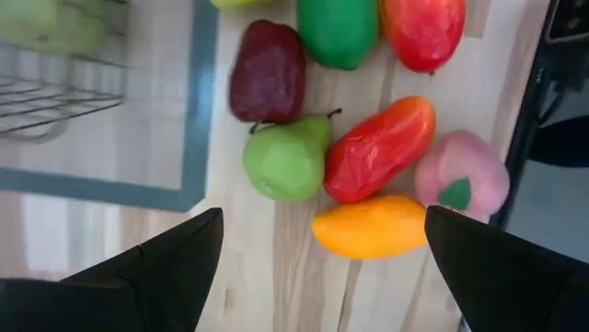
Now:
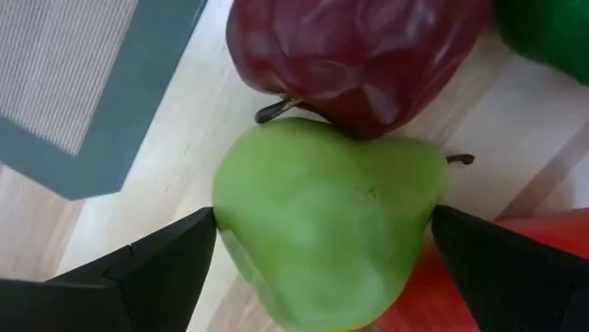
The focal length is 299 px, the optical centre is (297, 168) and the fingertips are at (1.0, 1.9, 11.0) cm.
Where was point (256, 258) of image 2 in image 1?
[268, 181]
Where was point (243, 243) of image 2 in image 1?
[262, 179]
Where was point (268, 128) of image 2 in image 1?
[254, 135]
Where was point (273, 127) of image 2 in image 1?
[256, 134]
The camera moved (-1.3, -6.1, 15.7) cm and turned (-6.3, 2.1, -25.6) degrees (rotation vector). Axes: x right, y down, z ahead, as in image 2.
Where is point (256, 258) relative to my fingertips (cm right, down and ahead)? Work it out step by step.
Same point in image 1: (268, 181)
Lens distortion: small
Without the rotation = (268, 181) rotated by (6.3, -2.1, 25.6) degrees = (262, 133)
Disparity in y = 133 - 258 = -125 px
Pixels from centre = 133 - 168 = -35 px
Depth = (focal length × move down - pixels from centre × move ahead) / disparity = (299 × (-6.1) - (-35) × 15.7) / (-125) = (-1823.9 - (-549.5)) / (-125) = -1274.4 / (-125) = 10.2 cm
Right of the camera = (x - centre x) × depth / focal length = (256 - 297) × 10.2 / 299 = -1.4 cm
Down from the camera = (y - centre y) × depth / focal length = (258 - 168) × 10.2 / 299 = 3.1 cm
Offset = (right, down, depth) - fingertips = (-1.4, 3.1, 10.2) - (1.0, 1.9, 11.0) = (-2.4, 1.2, -0.8) cm
Would closing now pinch that exact spot? maybe
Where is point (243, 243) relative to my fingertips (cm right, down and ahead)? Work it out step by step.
Same point in image 1: (262, 179)
Lens distortion: small
Without the rotation = (262, 179) rotated by (6.3, -2.1, 25.6) degrees = (257, 128)
Disparity in y = 128 - 243 = -115 px
Pixels from centre = 128 - 168 = -40 px
Depth = (focal length × move down - pixels from centre × move ahead) / disparity = (299 × (-6.1) - (-40) × 15.7) / (-115) = (-1823.9 - (-628)) / (-115) = -1195.9 / (-115) = 10.4 cm
Right of the camera = (x - centre x) × depth / focal length = (243 - 297) × 10.4 / 299 = -1.9 cm
Down from the camera = (y - centre y) × depth / focal length = (243 - 168) × 10.4 / 299 = 2.6 cm
Offset = (right, down, depth) - fingertips = (-1.9, 2.6, 10.4) - (1.0, 1.9, 11.0) = (-2.9, 0.7, -0.6) cm
Would closing now pinch that exact spot? maybe
